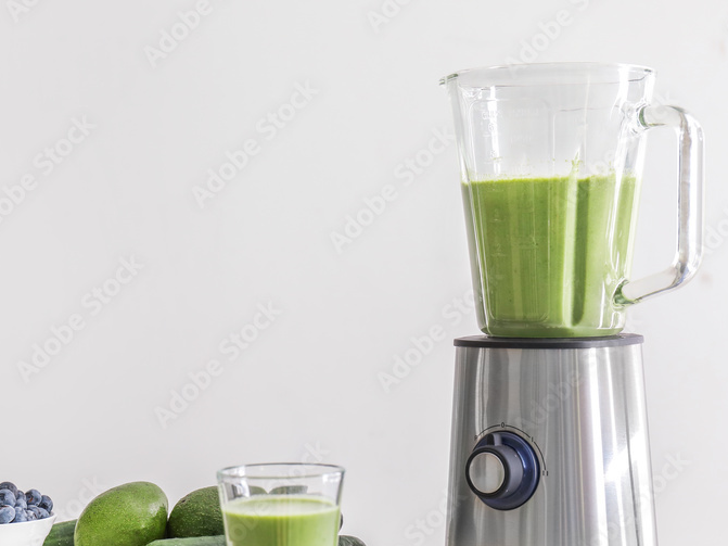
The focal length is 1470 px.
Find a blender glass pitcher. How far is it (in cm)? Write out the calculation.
Position in the image: (563, 193)
Edge pixels: (559, 63), (570, 334)
Apparent size = √((570 - 559)² + (334 - 63)²) = 271 px
Physical size ≈ 19.7 cm
Depth = focal length × physical size / apparent size = 1470 × 19.7 / 271 = 106.9 cm
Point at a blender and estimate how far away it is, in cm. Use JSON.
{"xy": [559, 332], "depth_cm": 106.6}
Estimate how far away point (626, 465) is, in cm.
105.1
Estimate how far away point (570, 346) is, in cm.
103.7
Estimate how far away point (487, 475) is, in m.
1.042
